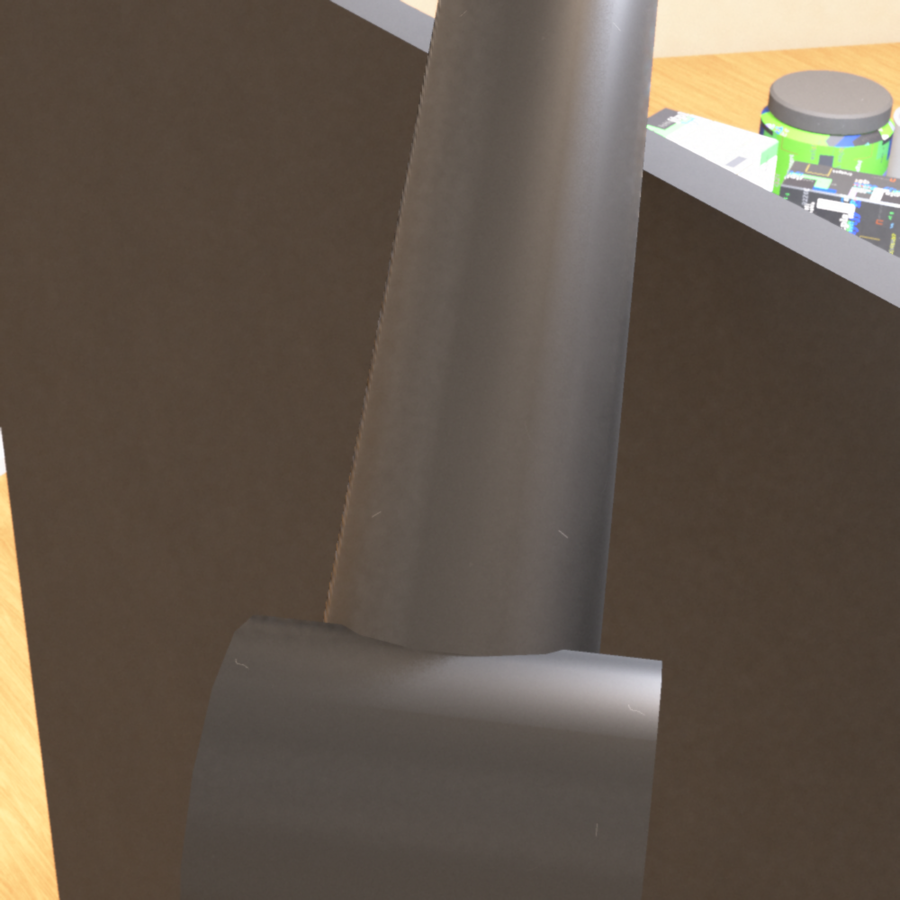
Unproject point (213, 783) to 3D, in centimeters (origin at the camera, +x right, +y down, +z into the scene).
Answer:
(-4.2, 5.9, 33.1)

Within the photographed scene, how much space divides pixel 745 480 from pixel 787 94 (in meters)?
0.760

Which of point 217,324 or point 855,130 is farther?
point 855,130

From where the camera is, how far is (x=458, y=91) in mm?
443

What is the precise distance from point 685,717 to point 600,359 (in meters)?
0.204

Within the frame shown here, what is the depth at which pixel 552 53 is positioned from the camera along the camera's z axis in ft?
1.452

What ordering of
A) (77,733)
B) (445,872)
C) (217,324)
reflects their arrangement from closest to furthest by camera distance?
1. (445,872)
2. (217,324)
3. (77,733)

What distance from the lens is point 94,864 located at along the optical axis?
115.5cm

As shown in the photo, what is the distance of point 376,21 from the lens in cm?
60.5

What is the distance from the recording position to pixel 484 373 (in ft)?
1.278

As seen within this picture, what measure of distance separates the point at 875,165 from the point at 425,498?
0.916m

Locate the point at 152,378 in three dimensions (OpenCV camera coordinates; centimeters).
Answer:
(-13.5, -3.2, 84.3)

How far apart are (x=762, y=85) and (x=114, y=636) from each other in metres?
3.178

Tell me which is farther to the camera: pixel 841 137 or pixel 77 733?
pixel 841 137

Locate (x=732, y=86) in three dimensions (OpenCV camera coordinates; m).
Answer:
(0.595, -0.766, 3.919)

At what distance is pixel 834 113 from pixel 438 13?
0.771 m

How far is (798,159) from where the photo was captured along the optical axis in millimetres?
1216

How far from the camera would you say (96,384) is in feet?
2.962

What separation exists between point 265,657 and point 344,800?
0.034m

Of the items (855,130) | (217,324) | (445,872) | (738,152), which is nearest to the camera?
(445,872)

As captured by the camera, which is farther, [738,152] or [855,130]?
[855,130]

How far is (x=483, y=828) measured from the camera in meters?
0.326

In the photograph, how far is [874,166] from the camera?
1.222 m
